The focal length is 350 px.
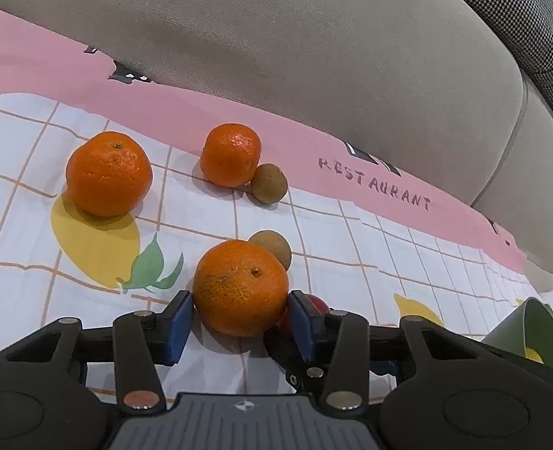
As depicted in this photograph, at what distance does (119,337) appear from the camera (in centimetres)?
8.4

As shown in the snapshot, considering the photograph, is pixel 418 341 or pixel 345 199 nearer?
pixel 418 341

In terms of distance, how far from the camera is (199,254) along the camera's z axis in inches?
7.46

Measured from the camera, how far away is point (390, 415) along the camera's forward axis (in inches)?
2.19

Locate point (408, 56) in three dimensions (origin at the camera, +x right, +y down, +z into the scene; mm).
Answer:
(165, -201, 362)

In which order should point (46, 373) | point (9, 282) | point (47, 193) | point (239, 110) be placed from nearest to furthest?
point (46, 373)
point (9, 282)
point (47, 193)
point (239, 110)

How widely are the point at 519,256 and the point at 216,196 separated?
549mm

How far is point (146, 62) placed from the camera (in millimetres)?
299

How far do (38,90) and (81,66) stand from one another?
5.8cm

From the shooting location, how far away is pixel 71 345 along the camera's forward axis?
0.244 ft

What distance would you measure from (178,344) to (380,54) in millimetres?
375

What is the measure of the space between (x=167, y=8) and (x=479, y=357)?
352mm

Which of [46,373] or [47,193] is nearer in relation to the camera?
[46,373]

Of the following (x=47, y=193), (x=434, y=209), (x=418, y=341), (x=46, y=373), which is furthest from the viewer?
(x=434, y=209)

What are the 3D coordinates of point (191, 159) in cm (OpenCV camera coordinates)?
(-6.0, -4.7, 23.7)

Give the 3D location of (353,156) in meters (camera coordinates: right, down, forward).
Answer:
(0.085, -0.075, 0.369)

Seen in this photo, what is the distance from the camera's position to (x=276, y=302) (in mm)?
140

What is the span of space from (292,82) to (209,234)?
0.220 m

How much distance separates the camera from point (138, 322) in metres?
0.095

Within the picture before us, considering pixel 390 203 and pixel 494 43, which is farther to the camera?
pixel 494 43

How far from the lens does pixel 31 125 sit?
0.169 meters

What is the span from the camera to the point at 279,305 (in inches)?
5.59

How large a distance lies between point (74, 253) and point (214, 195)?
0.103 meters
